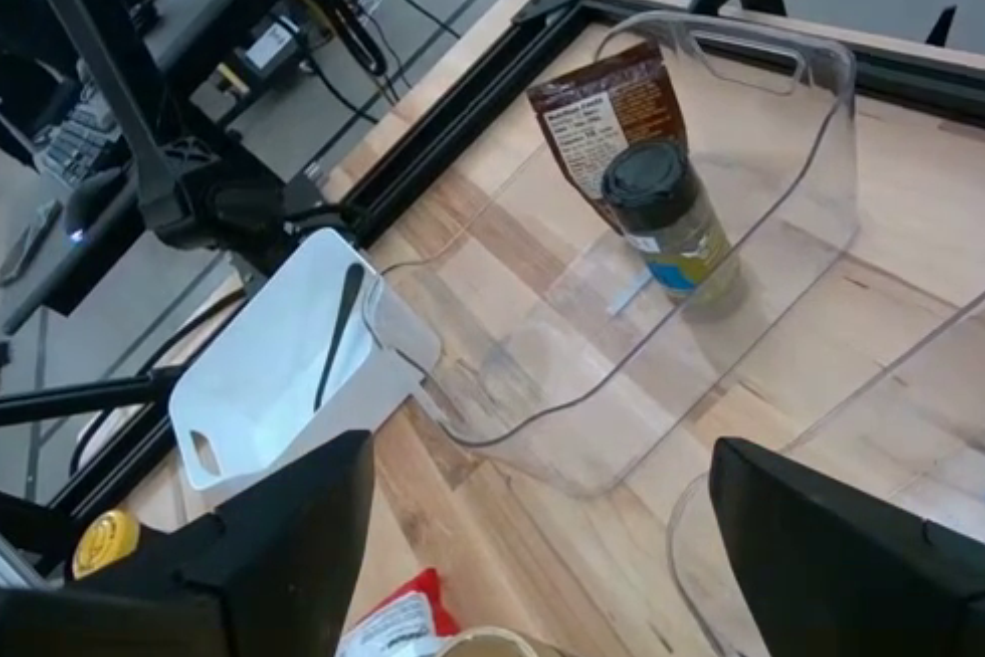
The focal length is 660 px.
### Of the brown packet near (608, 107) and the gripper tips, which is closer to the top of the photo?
the brown packet near (608, 107)

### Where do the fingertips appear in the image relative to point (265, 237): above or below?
below

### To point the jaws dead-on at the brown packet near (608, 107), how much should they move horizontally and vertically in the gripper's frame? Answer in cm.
right 5.9cm, then up 5.5cm

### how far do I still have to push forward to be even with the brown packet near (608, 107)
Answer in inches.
11.7in

